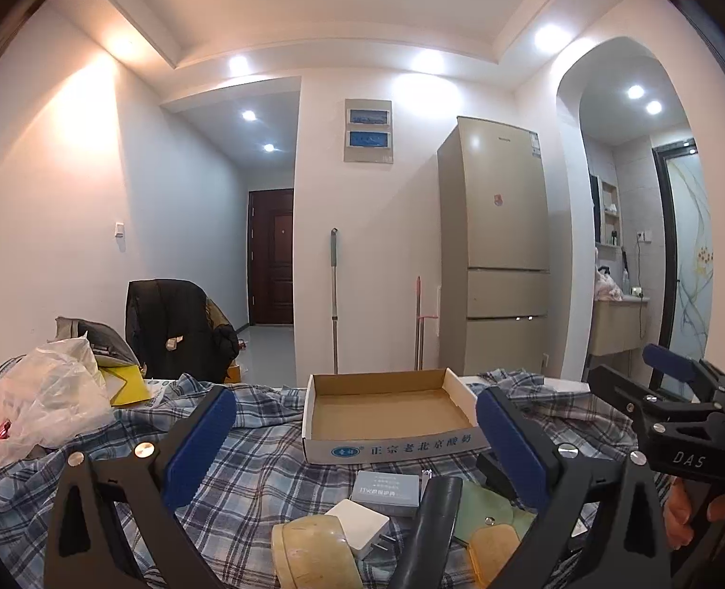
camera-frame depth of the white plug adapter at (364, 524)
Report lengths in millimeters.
Roughly 185mm.
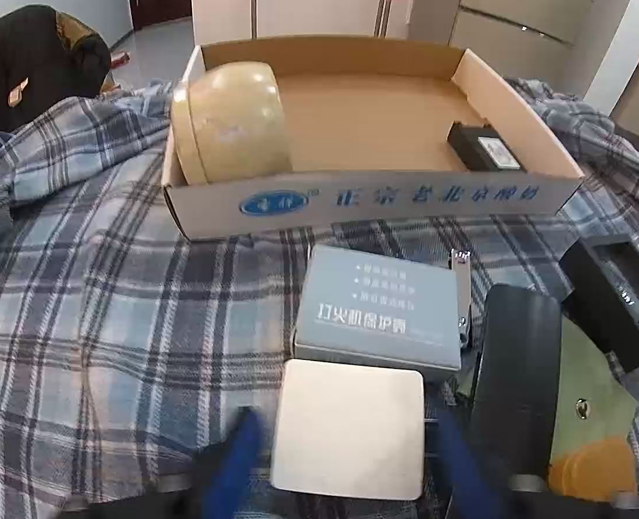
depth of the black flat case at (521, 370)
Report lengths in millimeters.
Roughly 114mm.
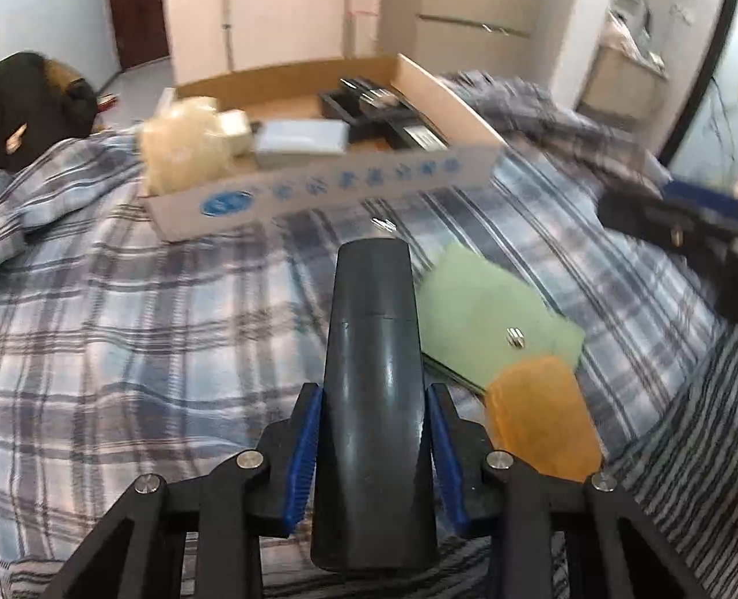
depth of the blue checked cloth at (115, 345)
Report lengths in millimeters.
Roughly 145mm.
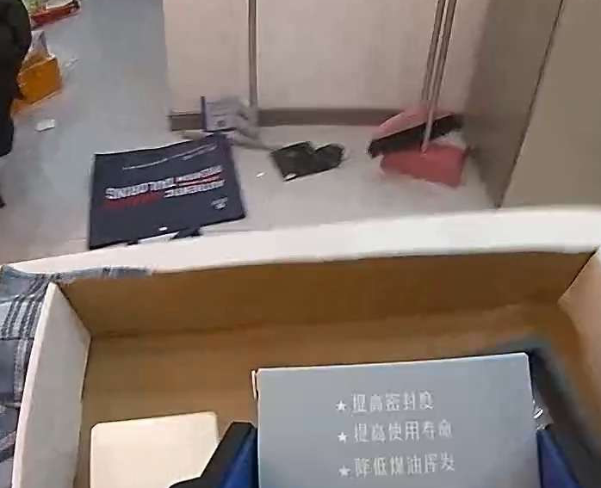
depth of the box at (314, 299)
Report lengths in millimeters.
Roughly 222mm.
